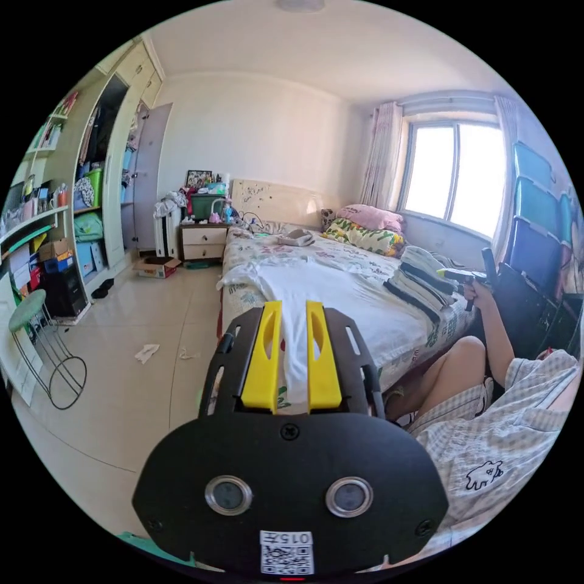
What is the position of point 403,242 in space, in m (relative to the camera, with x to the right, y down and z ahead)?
(1.334, -0.679, 1.810)

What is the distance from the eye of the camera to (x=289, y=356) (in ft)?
1.055

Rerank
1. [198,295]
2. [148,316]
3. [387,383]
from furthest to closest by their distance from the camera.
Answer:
[198,295]
[148,316]
[387,383]

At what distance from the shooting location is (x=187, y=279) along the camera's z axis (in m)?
1.688

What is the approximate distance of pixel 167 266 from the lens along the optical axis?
1.587 meters

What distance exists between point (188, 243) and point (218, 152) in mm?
1491

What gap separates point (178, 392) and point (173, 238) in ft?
6.179

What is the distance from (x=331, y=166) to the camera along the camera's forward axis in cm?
244.3

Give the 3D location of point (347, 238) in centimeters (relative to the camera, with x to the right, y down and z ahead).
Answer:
(66.7, -74.9, 205.8)

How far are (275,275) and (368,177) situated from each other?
2796 millimetres

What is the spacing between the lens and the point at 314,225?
9.325 ft

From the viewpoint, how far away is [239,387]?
0.212ft

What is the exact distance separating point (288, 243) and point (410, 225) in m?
1.855

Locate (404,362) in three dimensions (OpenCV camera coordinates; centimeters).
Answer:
(38.0, 22.8, 50.0)

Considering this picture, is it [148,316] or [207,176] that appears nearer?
[148,316]

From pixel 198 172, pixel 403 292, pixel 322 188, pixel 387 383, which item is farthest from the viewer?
pixel 322 188

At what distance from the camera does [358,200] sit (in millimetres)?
2710

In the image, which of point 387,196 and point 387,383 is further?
point 387,196

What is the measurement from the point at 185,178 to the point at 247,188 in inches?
38.91

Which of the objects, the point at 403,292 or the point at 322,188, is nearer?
the point at 403,292

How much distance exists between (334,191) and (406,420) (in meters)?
3.284

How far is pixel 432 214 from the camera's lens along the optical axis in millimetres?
1769

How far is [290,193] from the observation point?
247.4 centimetres
